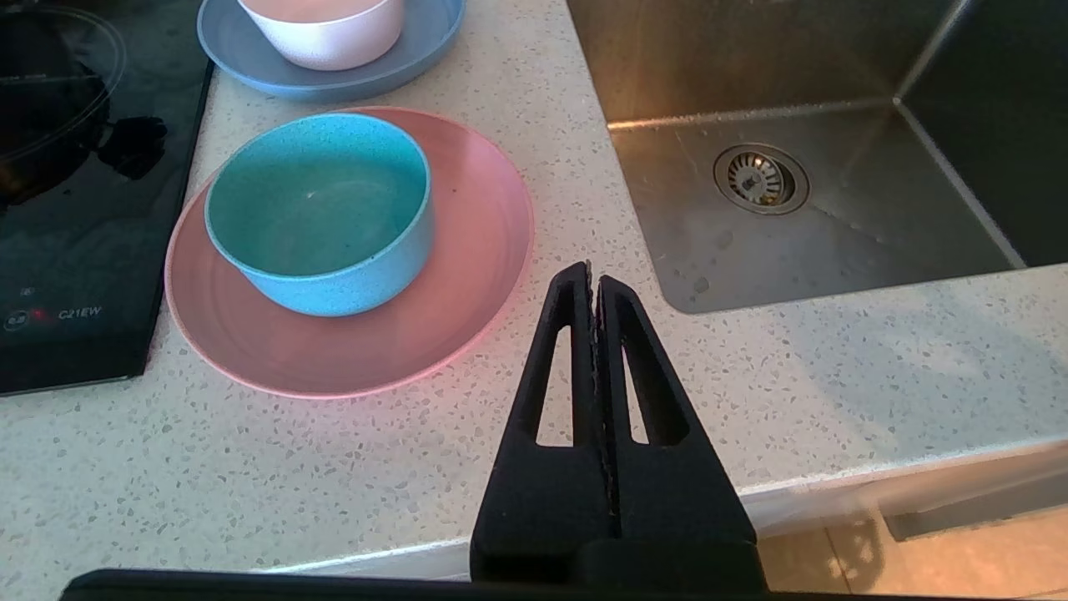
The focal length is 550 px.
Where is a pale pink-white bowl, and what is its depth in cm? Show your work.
Location: (325, 37)
Edges: (264, 35), (400, 35)
Size in pixels = 400 - 264 = 136 px
Actual size ≈ 8.8 cm
Depth = focal length · actual size / size in pixels = 550 · 8.8 / 136 = 35.6 cm
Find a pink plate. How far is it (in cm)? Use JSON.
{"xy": [492, 250], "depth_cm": 29.1}
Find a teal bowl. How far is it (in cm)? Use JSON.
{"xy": [320, 212], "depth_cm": 30.4}
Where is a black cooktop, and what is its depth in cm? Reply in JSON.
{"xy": [76, 209], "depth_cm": 31.8}
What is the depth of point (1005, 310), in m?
0.31
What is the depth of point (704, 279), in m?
0.58
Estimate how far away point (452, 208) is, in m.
0.31
